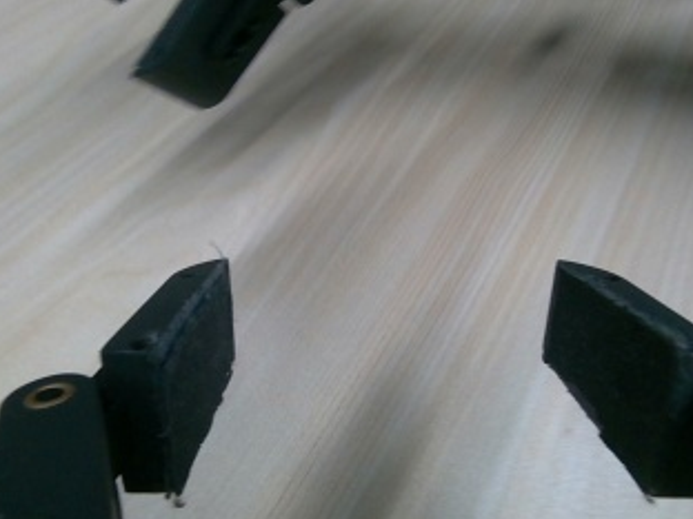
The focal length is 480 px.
does the surface at (272, 355) sit closer to the lens than the surface at (376, 49) does -> yes
Which is further into the scene, the surface at (247, 300) or the surface at (518, 500)? Tell me briefly. -> That would be the surface at (247, 300).
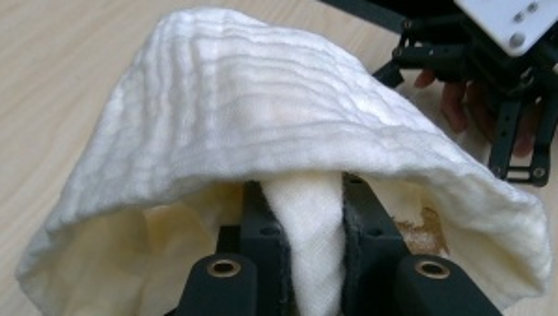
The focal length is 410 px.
does the surface at (10, 215) sit closer to the lens than the surface at (333, 14) does -> yes
Which is further into the scene, the surface at (27, 25) or the surface at (491, 257)? Tell me briefly. -> That would be the surface at (27, 25).
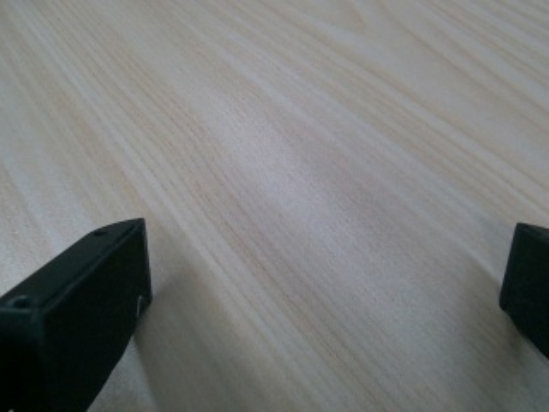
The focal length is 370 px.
does the surface at (273, 306) sit closer to the lens than the surface at (40, 184) does -> yes
Which is further into the scene, the surface at (59, 69) or the surface at (7, 256)? Tell me briefly. -> That would be the surface at (59, 69).
